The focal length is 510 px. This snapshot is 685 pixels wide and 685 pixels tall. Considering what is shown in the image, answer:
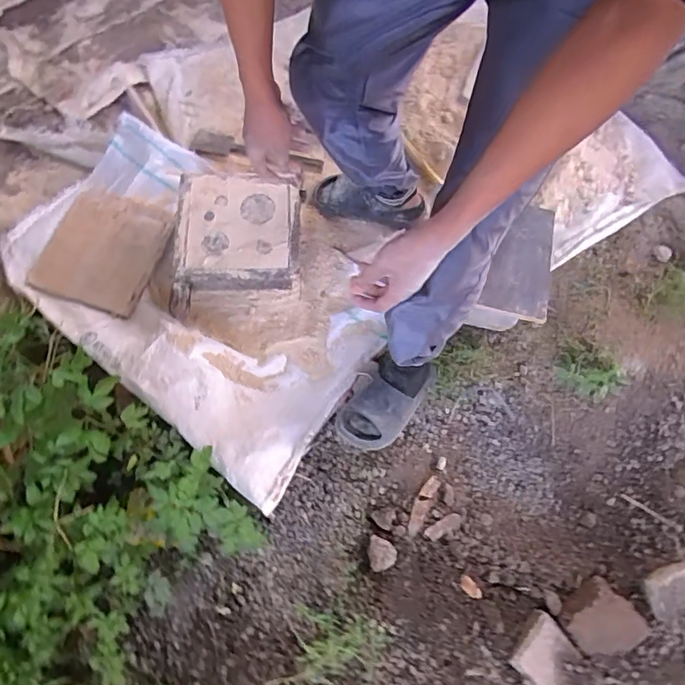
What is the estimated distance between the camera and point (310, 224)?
114.2cm

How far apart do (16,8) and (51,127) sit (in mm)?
440

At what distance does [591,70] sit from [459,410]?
74.6 centimetres

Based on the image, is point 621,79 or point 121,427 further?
point 121,427

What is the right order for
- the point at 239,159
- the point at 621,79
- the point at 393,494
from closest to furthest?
the point at 621,79
the point at 393,494
the point at 239,159

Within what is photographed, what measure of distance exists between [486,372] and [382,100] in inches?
22.20

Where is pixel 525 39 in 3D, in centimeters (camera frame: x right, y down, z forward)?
(17.3, -28.6, 47.9)

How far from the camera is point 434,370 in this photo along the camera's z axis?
40.14 inches

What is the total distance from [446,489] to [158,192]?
906 millimetres

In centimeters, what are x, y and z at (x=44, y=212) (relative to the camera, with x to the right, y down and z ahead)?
(-67.9, -29.6, 115.5)

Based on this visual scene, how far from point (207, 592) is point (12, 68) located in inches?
54.13

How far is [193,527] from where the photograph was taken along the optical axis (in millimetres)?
794

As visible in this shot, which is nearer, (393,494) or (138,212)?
(393,494)

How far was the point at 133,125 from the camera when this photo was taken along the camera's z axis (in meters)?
1.18

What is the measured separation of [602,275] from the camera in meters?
1.13

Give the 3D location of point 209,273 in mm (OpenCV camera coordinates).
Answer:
(-260, -136, 995)

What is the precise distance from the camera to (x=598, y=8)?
1.210ft

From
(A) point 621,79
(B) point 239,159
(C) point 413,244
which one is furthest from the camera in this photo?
(B) point 239,159

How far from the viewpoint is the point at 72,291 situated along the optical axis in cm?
106.3

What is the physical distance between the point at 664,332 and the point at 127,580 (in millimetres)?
1116

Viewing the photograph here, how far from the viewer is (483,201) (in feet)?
1.53

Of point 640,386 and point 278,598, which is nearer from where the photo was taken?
point 278,598

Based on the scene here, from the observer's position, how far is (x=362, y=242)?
1.16m
